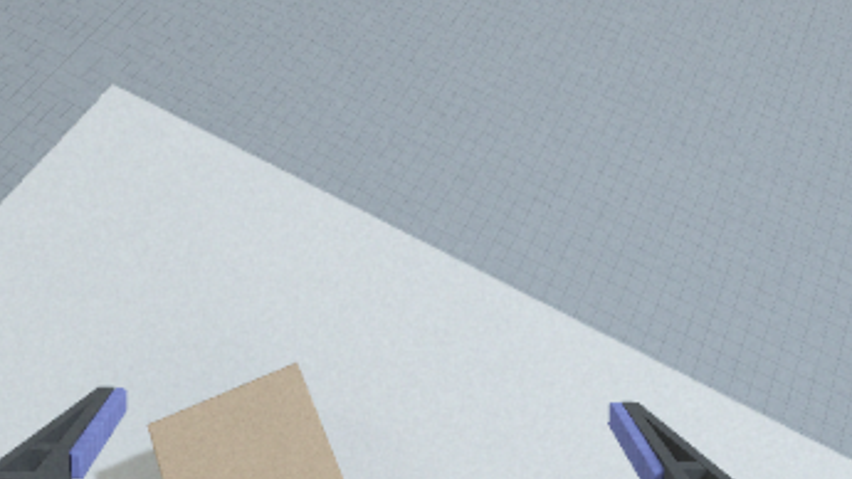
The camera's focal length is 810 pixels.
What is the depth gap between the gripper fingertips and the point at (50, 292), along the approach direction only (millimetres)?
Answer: 245
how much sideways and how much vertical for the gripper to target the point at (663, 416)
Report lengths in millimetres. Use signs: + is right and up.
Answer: 138, -110
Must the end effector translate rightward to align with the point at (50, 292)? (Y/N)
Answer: N
